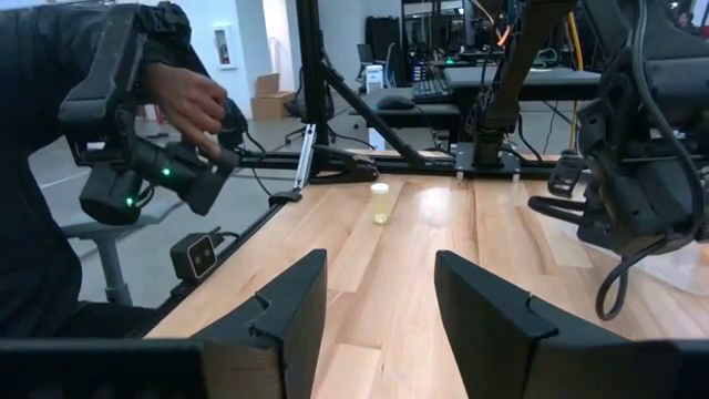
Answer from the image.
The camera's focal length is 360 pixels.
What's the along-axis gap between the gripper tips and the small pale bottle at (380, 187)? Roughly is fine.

about 43 cm

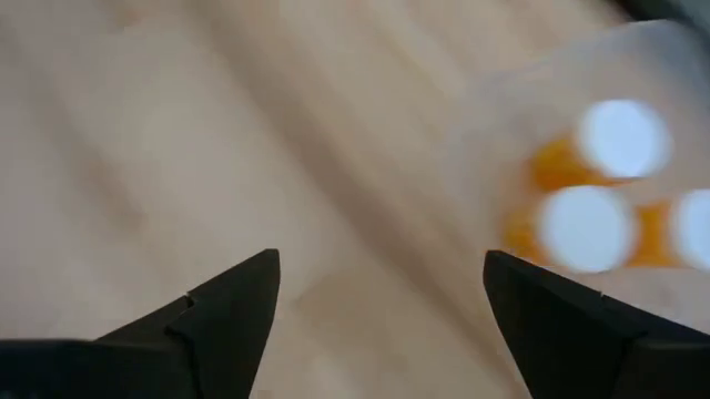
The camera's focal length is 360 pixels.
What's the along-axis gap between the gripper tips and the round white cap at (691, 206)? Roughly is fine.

about 8 cm

